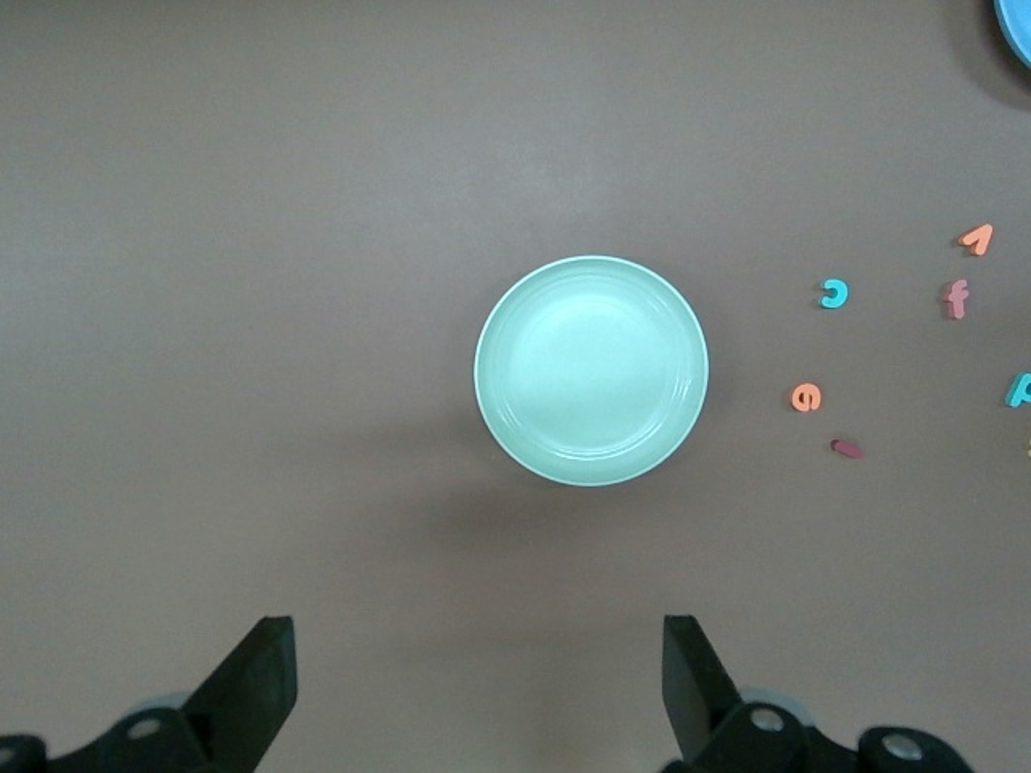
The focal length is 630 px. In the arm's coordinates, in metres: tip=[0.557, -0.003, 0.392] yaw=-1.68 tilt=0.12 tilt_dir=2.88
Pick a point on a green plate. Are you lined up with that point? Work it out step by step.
Green plate: at (592, 358)
Going straight down, the gripper lands at: (516, 374)
Gap right in the image: about 0.067 m
Gap up in the image: about 0.012 m
Image right, in the arm's axes = (cos(yaw), sin(yaw)) = (cos(-1.68), sin(-1.68)) = (-0.109, -0.994)
Image up, in the arm's axes = (-sin(yaw), cos(yaw)) = (0.994, -0.109)
Move = gap right * image right + gap up * image up = 0.067 * (-0.109, -0.994) + 0.012 * (0.994, -0.109) = (0.005, -0.068) m
Target = tip + move = (0.557, -0.003) + (0.005, -0.068) = (0.562, -0.071) m
Distance to move = sqrt(0.005^2 + (-0.068)^2) = 0.068 m
Lined up (within 0.02 m)? 0.068 >= 0.02, so no
